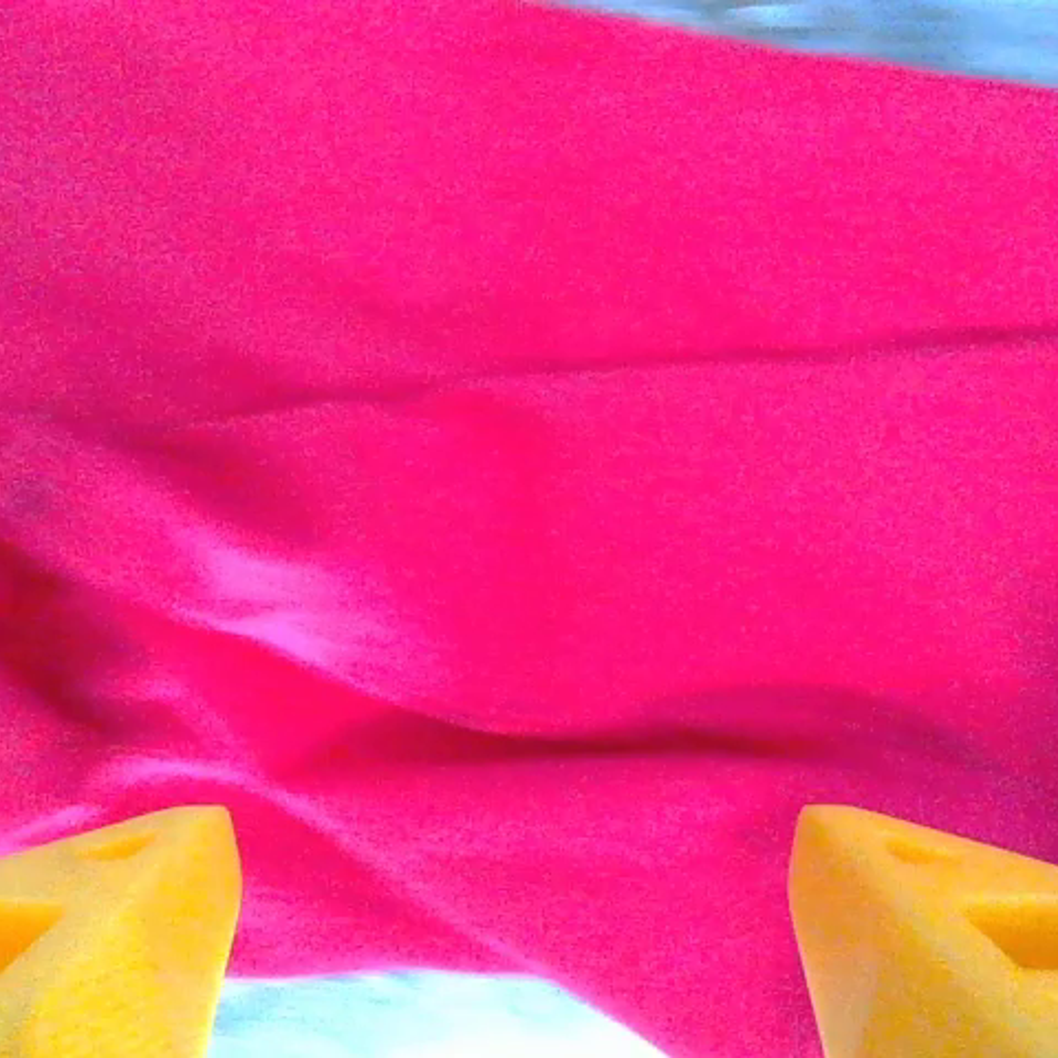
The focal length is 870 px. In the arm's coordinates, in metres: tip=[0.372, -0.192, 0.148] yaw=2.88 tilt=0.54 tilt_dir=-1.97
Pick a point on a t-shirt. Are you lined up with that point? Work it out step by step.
T-shirt: at (490, 441)
Going straight down, the gripper lands at: (472, 720)
Offset right in the picture ~ 0.004 m
Offset up in the picture ~ 0.068 m
Picture right, in the arm's axes = (cos(yaw), sin(yaw)) = (cos(2.88), sin(2.88)) = (-0.966, 0.259)
Picture up, in the arm's axes = (-sin(yaw), cos(yaw)) = (-0.259, -0.966)
Move = offset right * picture right + offset up * picture up = 0.004 * (-0.966, 0.259) + 0.068 * (-0.259, -0.966) = (-0.021, -0.065) m
New position = tip + move = (0.372, -0.192) + (-0.021, -0.065) = (0.351, -0.257) m
Length of the move = sqrt((-0.021)**2 + (-0.065)**2) = 0.068 m
Lined up (within 0.02 m)? 0.068 >= 0.02, so no
